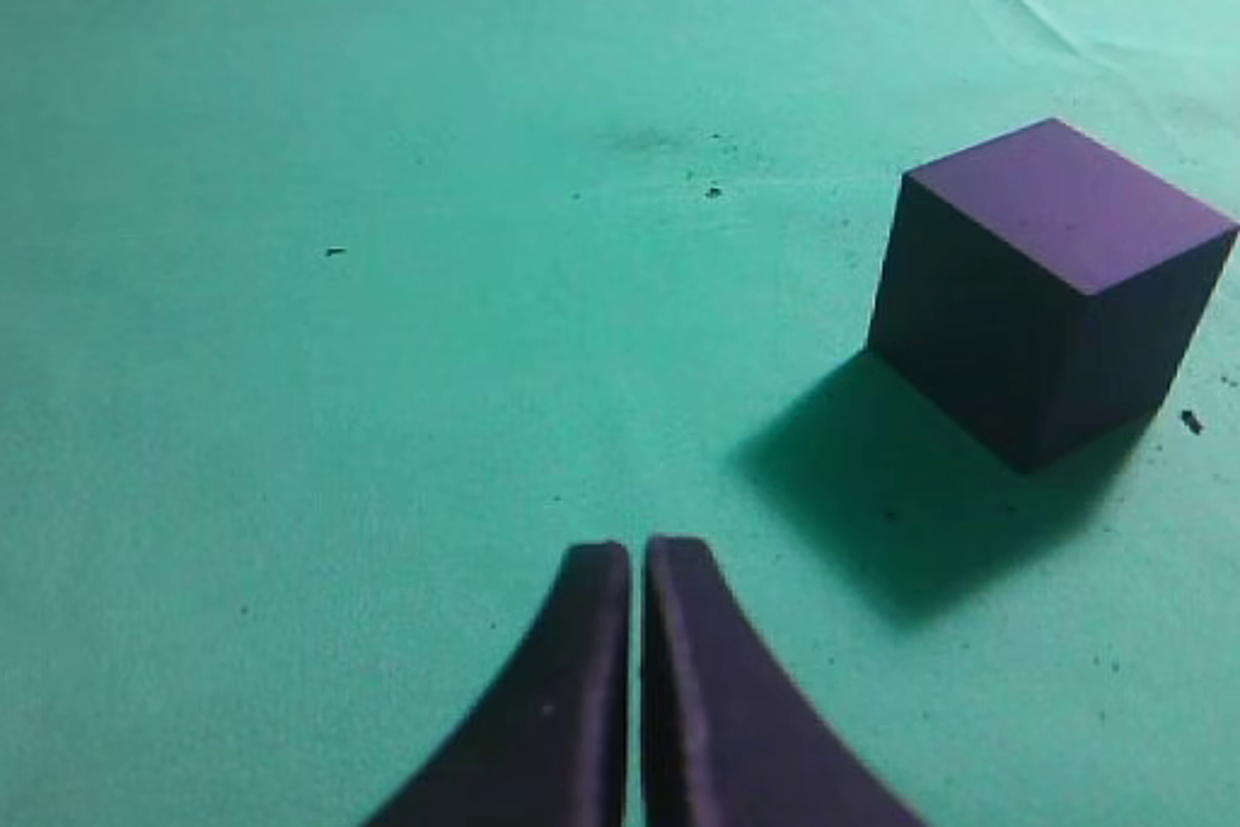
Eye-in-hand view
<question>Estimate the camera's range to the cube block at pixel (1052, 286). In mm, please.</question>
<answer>276</answer>
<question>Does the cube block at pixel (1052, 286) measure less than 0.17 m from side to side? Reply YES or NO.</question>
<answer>YES</answer>
